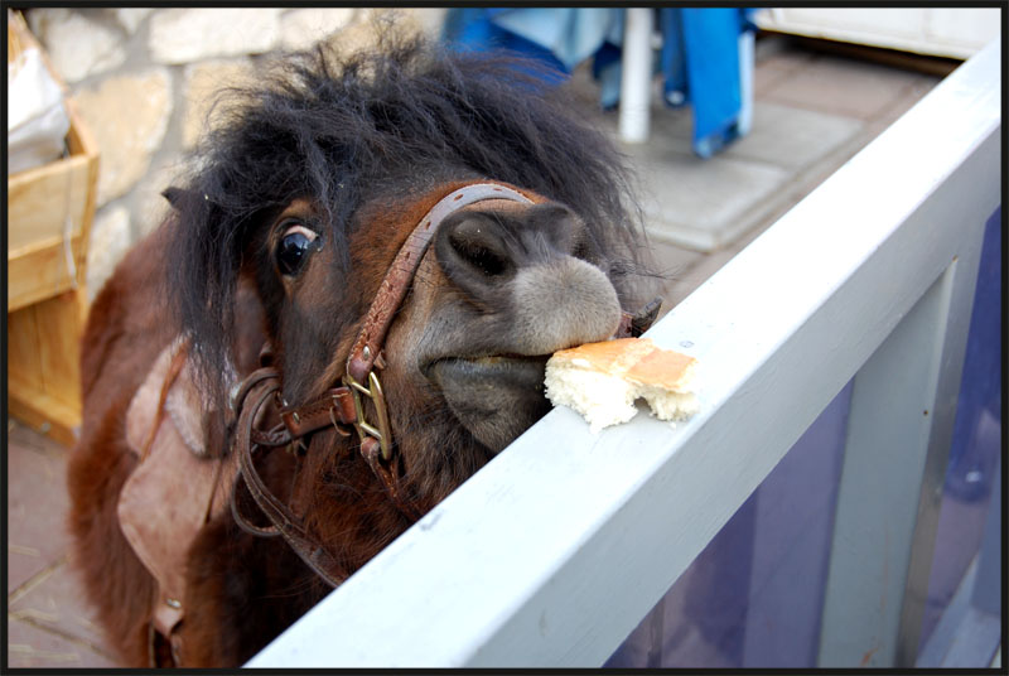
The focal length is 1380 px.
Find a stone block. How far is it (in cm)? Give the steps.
Position in the image: (126, 126)
Opposite edges: (107, 202), (139, 73)
Apparent span = √((139 - 107)² + (202 - 73)²) = 133 px
Physical span ≈ 20.1 cm
Distance from the camera = focal length · physical span / apparent span = 1380 · 20.1 / 133 = 208.6 cm
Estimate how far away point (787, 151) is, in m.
2.839
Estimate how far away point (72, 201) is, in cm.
185.8
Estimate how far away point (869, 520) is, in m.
1.258
